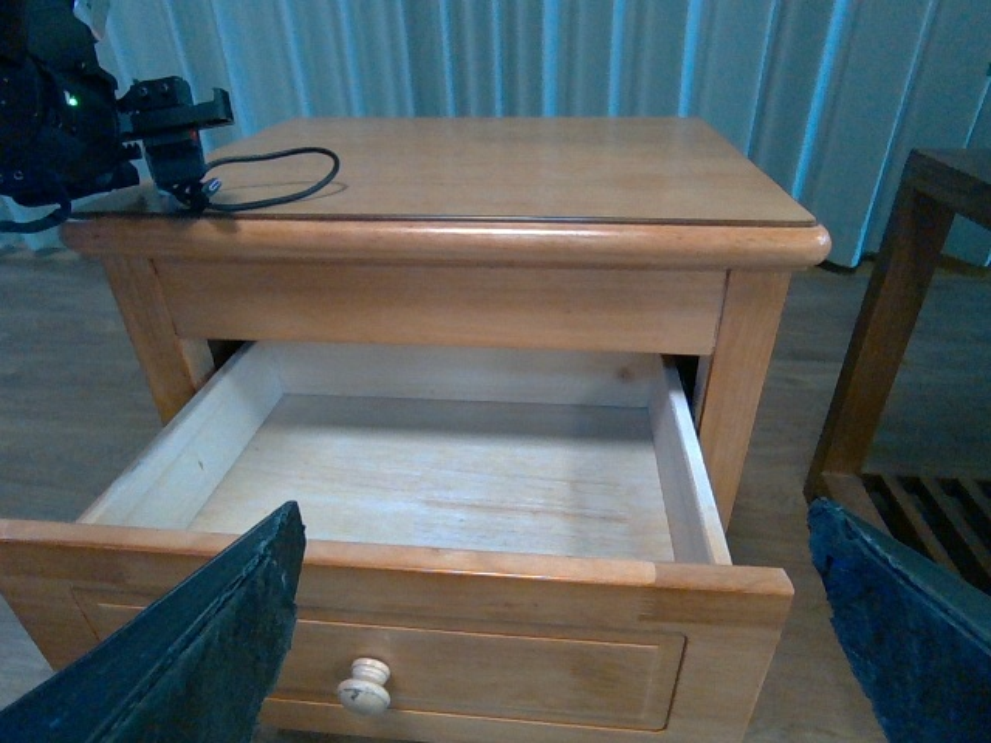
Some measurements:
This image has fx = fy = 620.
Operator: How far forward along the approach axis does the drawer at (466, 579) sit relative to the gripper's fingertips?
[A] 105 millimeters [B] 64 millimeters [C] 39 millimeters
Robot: [A]
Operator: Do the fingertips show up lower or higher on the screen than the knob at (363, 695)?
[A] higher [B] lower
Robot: [A]
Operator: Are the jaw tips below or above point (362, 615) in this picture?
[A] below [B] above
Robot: [B]
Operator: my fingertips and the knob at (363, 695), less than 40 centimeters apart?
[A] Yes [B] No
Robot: [A]
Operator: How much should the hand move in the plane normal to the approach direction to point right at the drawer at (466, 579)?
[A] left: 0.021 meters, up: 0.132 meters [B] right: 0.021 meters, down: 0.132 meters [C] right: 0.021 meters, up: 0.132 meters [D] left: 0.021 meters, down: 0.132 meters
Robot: [D]
